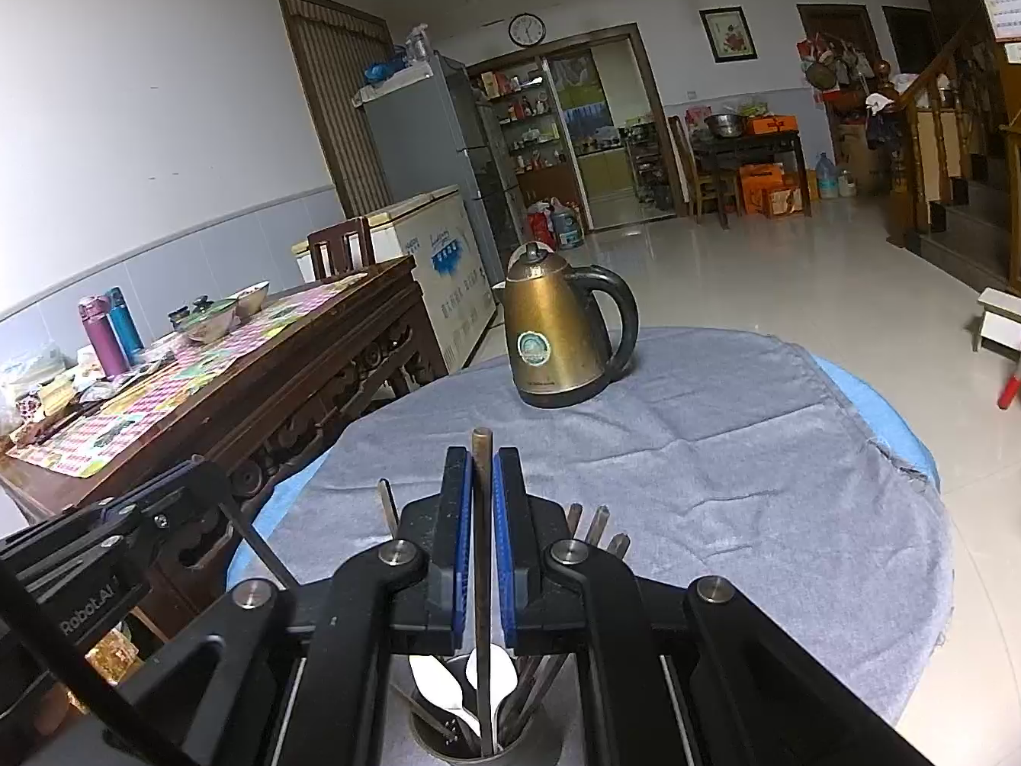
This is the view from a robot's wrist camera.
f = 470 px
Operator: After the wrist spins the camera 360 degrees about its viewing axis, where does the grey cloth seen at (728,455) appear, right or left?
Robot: right
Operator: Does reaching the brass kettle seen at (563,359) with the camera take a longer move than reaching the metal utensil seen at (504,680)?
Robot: yes
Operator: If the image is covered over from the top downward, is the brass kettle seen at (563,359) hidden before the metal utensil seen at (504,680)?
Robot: yes
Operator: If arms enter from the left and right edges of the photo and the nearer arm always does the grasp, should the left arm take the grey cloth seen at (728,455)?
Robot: no
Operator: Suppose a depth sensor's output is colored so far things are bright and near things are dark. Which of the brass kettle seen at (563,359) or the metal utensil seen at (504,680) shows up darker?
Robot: the metal utensil
